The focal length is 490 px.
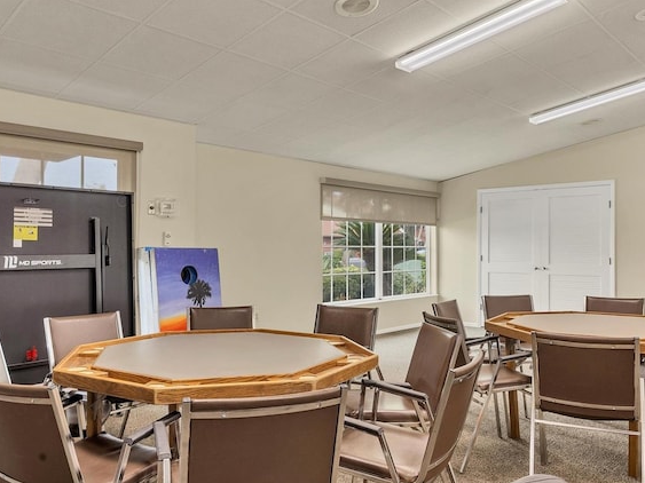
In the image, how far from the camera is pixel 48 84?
3601 mm

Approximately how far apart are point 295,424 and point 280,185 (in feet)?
15.4

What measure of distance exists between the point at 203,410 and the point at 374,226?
6.15 meters

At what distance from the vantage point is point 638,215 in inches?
247

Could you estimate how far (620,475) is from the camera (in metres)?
2.70

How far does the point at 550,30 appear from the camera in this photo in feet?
11.7

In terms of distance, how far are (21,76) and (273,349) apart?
274cm

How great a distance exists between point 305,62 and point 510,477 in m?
3.05

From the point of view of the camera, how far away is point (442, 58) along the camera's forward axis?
3.84 metres

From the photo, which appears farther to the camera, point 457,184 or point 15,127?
point 457,184

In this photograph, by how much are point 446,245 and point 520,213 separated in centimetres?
135

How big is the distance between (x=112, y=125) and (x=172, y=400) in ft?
10.4

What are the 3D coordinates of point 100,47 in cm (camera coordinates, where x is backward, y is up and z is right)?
(-317, 126, -145)

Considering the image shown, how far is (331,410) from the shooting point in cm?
137

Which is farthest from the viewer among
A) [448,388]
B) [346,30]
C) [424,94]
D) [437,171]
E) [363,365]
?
[437,171]

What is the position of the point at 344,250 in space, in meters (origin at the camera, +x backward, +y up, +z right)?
(-6.85, -0.12, 0.31)

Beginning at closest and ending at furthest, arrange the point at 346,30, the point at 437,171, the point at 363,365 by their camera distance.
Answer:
the point at 363,365
the point at 346,30
the point at 437,171

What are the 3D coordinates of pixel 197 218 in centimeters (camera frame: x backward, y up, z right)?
(-507, 24, -130)

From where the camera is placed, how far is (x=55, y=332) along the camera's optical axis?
9.23 ft

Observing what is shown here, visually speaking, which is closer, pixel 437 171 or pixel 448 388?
pixel 448 388

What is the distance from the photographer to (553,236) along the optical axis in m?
6.98

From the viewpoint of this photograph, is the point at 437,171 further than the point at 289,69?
Yes

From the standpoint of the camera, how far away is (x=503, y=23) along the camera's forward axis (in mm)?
3294
